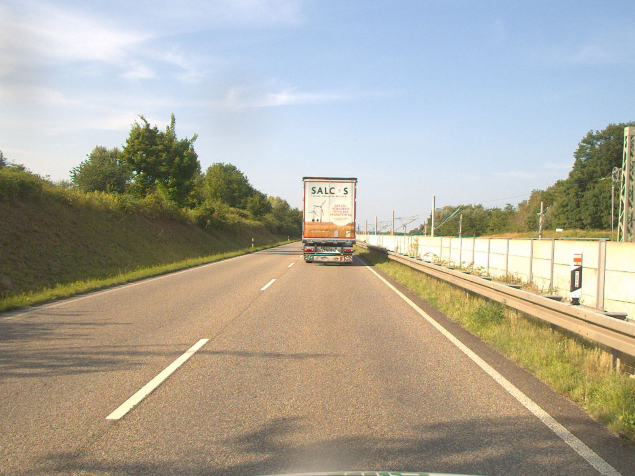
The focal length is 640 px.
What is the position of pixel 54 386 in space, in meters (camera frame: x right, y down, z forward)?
(-2.57, 1.39, 6.40)

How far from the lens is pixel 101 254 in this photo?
26.0 m

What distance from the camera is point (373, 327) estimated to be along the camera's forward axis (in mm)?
10479

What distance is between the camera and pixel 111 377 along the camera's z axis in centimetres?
675

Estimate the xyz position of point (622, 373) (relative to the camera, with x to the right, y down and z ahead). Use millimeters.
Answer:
(3156, 1335, 6514)

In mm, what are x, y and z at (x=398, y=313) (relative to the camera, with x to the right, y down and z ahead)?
(1540, 1383, 12188)

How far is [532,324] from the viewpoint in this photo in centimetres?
1041

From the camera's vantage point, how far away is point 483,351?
8.24 m

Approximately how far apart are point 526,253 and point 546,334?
100 ft

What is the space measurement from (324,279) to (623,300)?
10617 millimetres

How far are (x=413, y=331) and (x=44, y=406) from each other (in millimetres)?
5874

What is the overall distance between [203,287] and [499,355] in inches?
426

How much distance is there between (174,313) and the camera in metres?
12.1

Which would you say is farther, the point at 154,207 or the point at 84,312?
the point at 154,207

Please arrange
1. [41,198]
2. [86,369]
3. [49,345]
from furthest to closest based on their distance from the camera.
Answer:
[41,198]
[49,345]
[86,369]

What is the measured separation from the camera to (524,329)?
9478 millimetres

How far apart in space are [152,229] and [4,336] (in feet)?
99.2

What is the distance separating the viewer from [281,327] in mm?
10345

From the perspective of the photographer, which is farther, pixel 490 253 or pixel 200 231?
pixel 200 231

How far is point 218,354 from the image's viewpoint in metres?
8.08

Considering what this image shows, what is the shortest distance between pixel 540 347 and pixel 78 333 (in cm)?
652

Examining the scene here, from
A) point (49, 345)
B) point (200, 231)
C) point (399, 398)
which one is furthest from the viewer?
point (200, 231)
